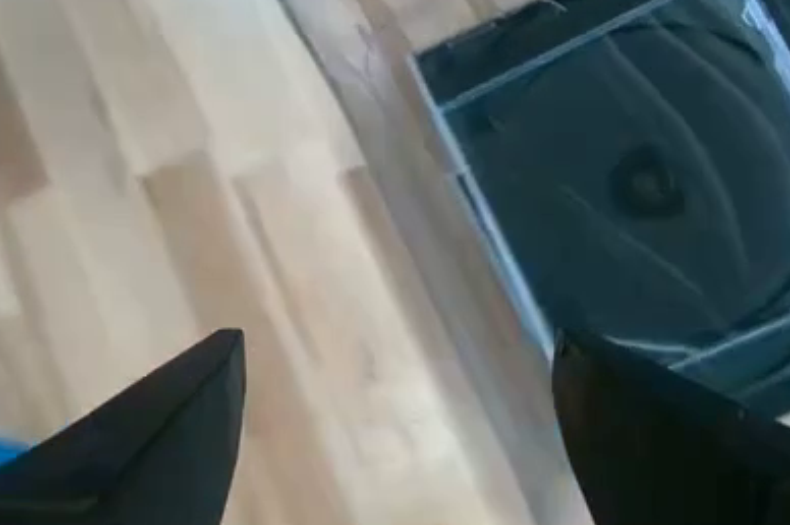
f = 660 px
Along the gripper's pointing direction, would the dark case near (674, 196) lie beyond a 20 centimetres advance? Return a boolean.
False

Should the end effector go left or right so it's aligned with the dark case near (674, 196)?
right

